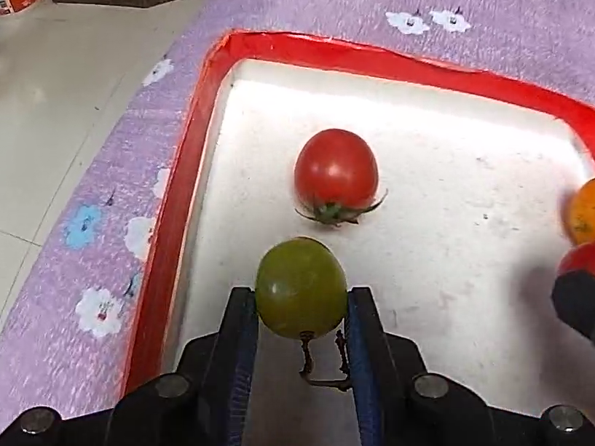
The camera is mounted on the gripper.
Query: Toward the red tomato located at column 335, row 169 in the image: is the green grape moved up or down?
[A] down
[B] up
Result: [B]
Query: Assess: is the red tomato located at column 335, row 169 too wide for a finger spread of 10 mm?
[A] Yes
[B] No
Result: [A]
